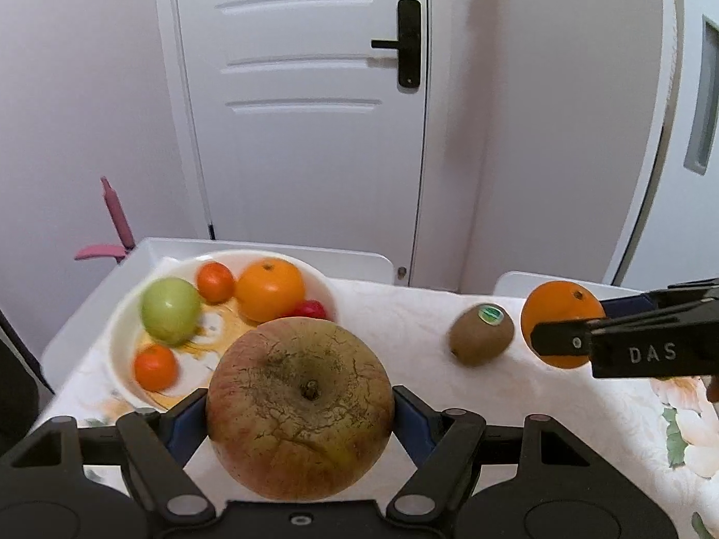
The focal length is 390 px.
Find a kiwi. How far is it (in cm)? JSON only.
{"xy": [480, 335], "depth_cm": 27.9}
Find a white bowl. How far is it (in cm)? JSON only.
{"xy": [124, 330], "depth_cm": 30.7}
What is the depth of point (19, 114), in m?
0.555
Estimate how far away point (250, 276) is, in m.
0.313
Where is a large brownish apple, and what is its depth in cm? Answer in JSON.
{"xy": [299, 402], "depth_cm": 11.8}
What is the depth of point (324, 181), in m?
1.202
